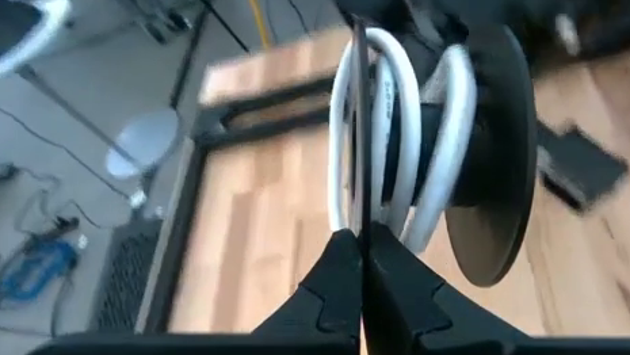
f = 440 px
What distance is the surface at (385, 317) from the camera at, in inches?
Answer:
3.0 inches.
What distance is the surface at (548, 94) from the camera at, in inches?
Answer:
17.3 inches.
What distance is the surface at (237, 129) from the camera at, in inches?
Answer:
22.5 inches.
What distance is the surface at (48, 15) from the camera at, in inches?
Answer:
59.4 inches.
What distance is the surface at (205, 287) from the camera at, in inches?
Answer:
18.8 inches.
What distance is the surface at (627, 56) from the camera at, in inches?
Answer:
16.8 inches.
